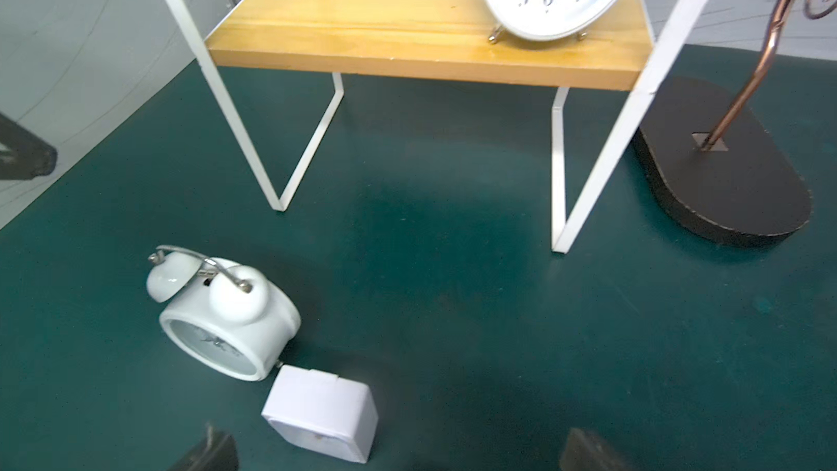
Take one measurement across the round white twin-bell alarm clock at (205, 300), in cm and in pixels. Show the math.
Physical size ≈ 10.0 cm
Edges: (154, 266), (281, 350)
Apparent size = √((281 - 154)² + (350 - 266)²) = 152 px
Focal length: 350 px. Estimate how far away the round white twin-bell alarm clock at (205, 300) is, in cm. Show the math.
Depth = focal length · physical size / apparent size = 350 · 10.0 / 152 = 23.0 cm
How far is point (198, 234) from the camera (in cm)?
38.1
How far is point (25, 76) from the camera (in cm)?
41.7
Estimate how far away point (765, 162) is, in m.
0.34
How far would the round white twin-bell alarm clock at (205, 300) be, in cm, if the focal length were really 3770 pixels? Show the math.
Depth = focal length · physical size / apparent size = 3770 · 10.0 / 152 = 248.0 cm
